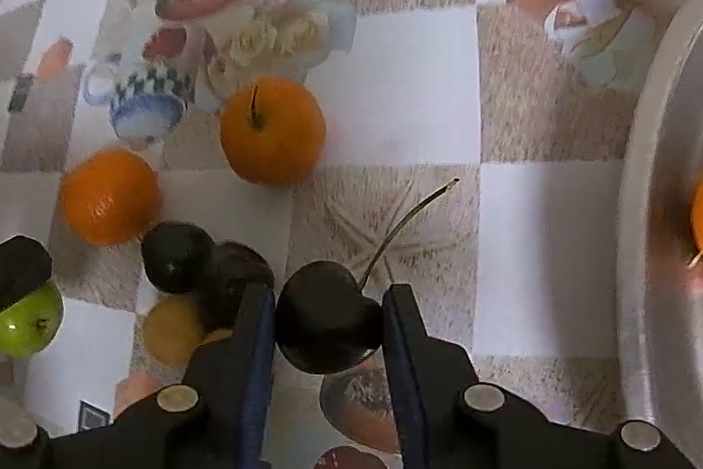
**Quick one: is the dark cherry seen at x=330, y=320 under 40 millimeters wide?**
Yes

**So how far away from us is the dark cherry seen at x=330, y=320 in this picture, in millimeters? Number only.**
115

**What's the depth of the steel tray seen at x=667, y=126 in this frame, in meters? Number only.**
0.118

